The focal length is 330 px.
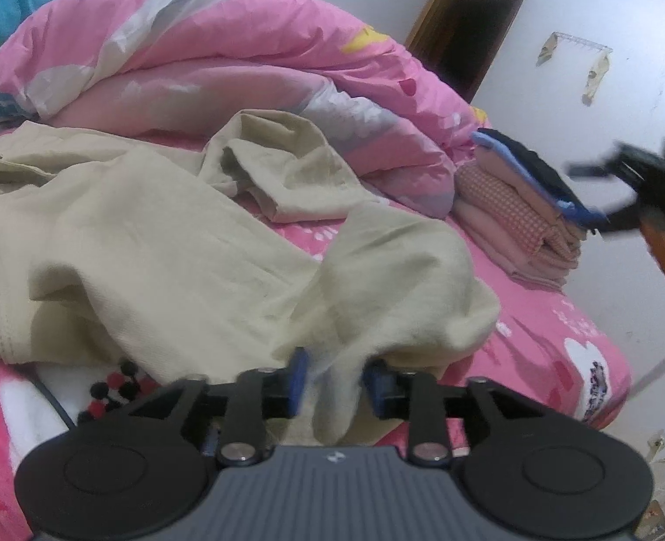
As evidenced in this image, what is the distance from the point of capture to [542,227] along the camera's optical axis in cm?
50.3

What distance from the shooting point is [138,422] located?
0.06 m

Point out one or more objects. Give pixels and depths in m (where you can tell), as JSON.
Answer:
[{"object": "pink bed sheet", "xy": [542, 331], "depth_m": 0.397}, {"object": "beige garment", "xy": [157, 253]}, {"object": "pink duvet", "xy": [227, 69], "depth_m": 0.378}]

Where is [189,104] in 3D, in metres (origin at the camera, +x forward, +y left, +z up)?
(0.385, 0.202, 0.236)

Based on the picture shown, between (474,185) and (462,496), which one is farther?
(474,185)

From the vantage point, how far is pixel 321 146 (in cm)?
43.3

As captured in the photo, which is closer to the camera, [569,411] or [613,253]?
[569,411]

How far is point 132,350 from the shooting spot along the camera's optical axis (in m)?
0.11

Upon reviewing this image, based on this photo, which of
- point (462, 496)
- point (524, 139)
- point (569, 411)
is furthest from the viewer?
point (524, 139)

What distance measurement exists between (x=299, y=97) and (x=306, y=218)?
23.2cm

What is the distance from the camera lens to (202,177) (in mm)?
287

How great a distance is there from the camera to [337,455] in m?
0.06

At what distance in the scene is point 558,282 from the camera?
61.9 centimetres

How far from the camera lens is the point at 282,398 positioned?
0.281 ft

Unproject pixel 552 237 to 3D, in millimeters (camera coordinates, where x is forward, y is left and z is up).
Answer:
(515, -419, 66)

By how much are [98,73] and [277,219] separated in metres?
0.33

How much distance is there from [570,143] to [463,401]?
184.6 centimetres

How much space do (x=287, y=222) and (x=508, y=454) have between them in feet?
1.01
